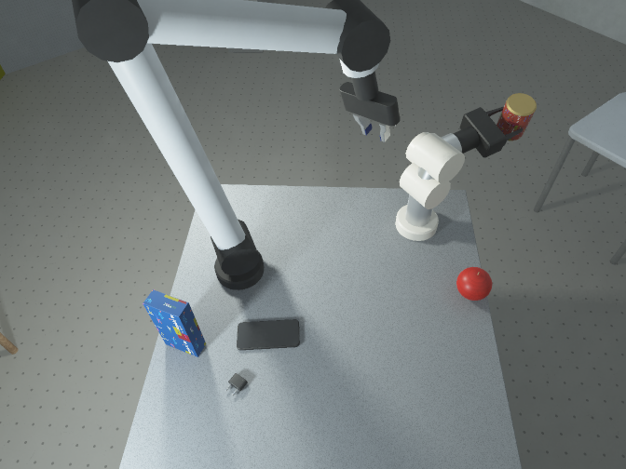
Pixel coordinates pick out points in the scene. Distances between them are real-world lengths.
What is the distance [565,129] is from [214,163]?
1885 millimetres

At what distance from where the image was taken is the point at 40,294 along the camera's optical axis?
1990mm

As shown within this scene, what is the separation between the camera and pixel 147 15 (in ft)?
2.25

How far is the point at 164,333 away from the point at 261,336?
0.711 feet

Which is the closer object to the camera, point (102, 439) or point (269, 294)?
point (269, 294)

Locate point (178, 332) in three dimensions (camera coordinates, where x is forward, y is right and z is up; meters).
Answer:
(1.025, -0.288, -0.210)

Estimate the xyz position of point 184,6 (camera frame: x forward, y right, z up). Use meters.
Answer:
(0.706, -0.188, 0.337)

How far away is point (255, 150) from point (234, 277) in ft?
4.79

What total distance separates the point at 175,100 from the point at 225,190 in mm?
637

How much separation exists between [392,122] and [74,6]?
59.3cm

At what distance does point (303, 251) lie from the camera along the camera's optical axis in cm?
128.5

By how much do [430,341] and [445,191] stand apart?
370 mm

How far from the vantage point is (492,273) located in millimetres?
2000

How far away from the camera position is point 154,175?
2437 mm

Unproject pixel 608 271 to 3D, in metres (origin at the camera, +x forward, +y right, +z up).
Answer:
(1.991, 1.229, -0.153)

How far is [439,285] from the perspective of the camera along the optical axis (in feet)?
3.96

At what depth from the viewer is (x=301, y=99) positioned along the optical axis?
111.28 inches

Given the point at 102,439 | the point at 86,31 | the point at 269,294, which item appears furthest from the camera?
the point at 102,439

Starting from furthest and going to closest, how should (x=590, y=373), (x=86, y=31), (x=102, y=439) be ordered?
(x=590, y=373) → (x=102, y=439) → (x=86, y=31)

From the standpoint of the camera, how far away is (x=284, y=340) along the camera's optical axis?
3.643ft

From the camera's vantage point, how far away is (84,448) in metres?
1.59

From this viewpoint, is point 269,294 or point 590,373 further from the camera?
point 590,373
